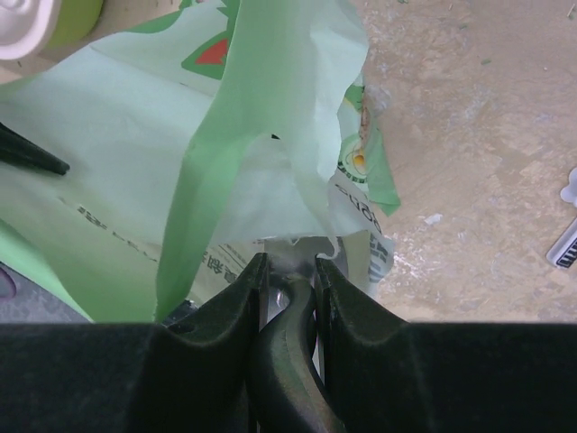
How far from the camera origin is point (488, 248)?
33.1 centimetres

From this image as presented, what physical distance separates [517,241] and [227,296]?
31.7 cm

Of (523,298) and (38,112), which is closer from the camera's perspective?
(38,112)

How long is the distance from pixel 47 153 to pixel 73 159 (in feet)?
0.04

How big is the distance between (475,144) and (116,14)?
0.37 m

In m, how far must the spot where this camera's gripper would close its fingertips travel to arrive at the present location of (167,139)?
0.08

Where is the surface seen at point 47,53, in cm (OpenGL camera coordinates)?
(-27.8, 18.8, -39.3)

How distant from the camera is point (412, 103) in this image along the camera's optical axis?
31.0 cm

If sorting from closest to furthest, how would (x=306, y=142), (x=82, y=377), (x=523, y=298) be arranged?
(x=82, y=377)
(x=306, y=142)
(x=523, y=298)

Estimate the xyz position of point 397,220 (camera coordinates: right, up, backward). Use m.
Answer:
(0.100, 0.001, -0.347)

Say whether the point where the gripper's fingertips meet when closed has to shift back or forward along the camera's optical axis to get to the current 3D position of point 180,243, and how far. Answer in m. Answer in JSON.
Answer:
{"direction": "back", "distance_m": 0.031}

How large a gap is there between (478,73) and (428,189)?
0.343 ft

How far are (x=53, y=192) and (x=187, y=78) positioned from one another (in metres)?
0.09

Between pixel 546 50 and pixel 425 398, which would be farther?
pixel 546 50

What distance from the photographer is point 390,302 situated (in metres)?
0.38

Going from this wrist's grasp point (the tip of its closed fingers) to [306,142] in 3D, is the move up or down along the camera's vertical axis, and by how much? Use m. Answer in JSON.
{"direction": "up", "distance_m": 0.047}

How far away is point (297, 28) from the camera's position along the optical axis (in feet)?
0.46

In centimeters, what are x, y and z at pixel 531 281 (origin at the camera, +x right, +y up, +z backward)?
(22.3, -5.7, -33.0)

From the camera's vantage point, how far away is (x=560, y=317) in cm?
33.3

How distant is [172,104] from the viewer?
0.561 ft

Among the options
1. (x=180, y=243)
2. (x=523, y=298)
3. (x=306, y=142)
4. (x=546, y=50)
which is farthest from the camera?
(x=523, y=298)

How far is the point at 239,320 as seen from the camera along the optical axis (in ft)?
0.26

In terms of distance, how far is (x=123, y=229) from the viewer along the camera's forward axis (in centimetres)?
14.4

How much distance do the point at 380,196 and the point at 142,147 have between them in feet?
0.78

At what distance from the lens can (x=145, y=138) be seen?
0.16 m

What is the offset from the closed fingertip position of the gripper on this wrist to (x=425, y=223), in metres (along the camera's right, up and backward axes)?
(0.127, 0.014, -0.190)

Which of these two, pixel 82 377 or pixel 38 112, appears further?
pixel 38 112
